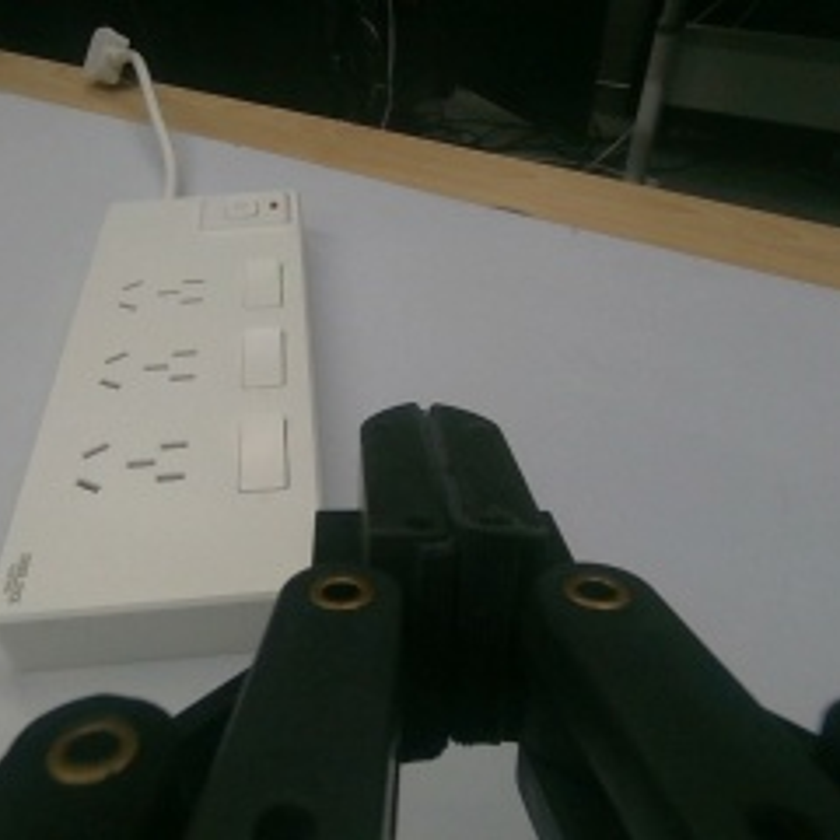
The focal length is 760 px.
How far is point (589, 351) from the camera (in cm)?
28.7
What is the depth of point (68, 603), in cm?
19.0
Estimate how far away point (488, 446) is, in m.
0.093
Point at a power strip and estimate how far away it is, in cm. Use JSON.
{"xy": [159, 533], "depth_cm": 20.5}
